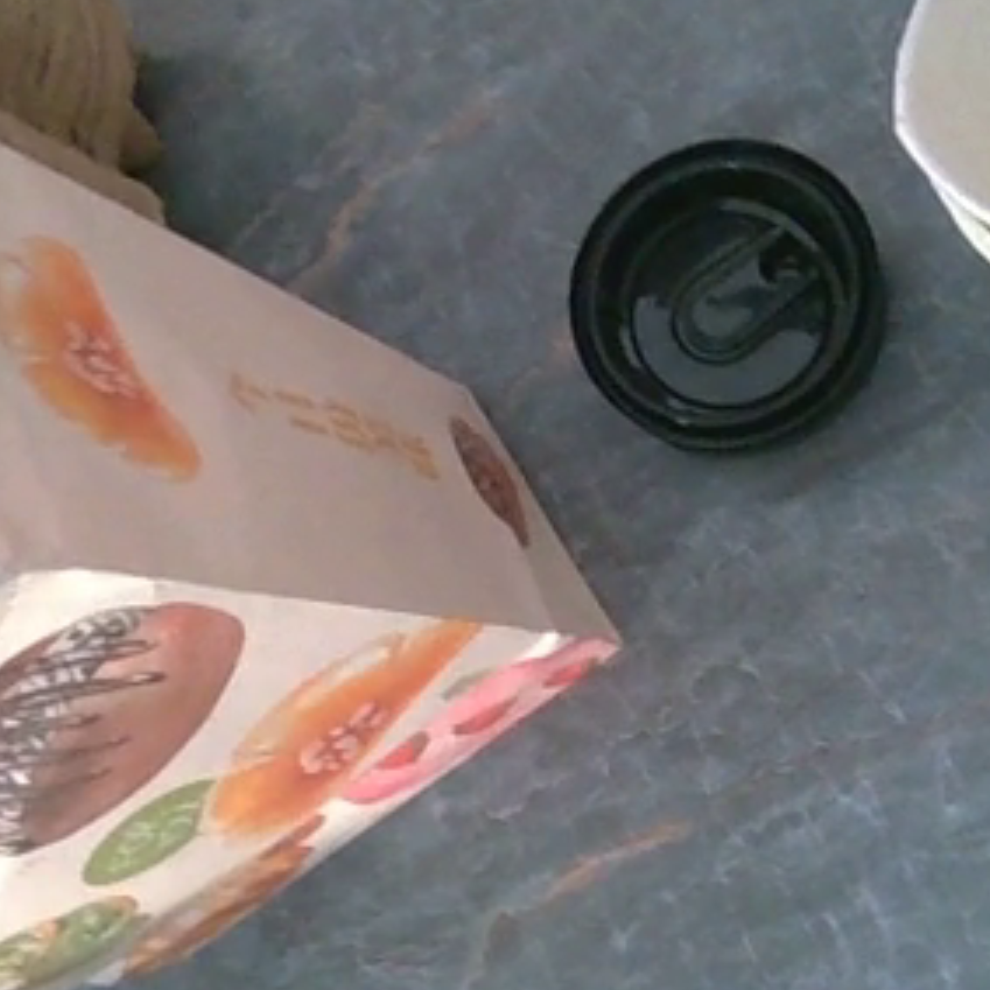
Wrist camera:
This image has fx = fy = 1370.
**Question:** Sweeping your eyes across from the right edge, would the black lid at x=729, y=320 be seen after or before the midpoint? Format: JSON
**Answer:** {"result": "before"}

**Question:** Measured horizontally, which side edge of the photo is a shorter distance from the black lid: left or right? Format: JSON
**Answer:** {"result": "right"}

